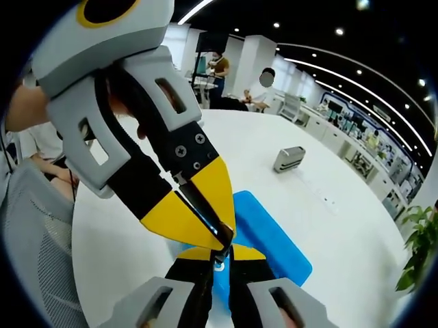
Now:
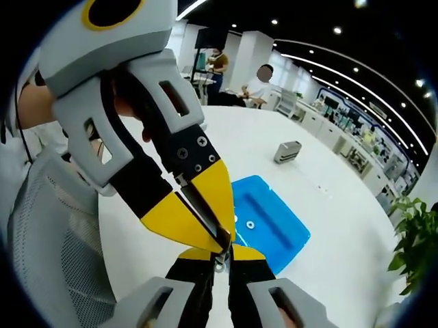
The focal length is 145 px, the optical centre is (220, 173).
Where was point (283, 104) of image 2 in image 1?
[287, 109]
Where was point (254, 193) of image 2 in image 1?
[246, 210]
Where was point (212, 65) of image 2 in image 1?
[213, 70]
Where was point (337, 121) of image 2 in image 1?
[341, 126]
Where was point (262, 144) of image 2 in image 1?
[261, 150]
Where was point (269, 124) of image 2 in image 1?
[271, 128]
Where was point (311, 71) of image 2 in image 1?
[314, 75]
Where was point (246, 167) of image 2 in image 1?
[240, 177]
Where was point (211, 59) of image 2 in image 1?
[212, 63]
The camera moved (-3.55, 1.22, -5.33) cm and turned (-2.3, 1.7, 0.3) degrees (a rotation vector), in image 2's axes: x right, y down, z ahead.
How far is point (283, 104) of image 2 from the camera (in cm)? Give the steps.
In image 1: (287, 109)
Lens distortion: too large to triangulate
Depth by eye ≈ 227.4 cm
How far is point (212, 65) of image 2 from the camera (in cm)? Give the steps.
In image 1: (213, 70)
Lens distortion: too large to triangulate
Depth by eye ≈ 186.2 cm
